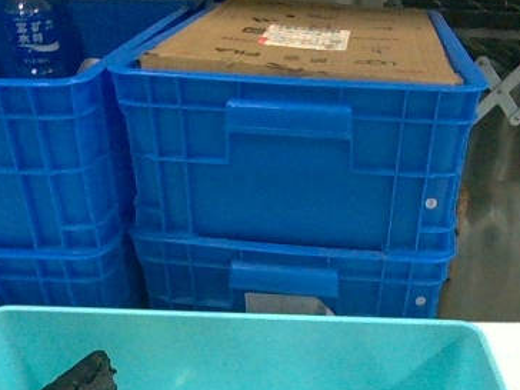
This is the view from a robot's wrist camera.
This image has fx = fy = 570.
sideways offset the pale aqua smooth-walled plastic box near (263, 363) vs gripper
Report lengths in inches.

1.4 in to the left.

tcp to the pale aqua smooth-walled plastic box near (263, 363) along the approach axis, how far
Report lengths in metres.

Around 0.210 m.

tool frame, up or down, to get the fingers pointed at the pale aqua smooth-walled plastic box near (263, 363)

Down.

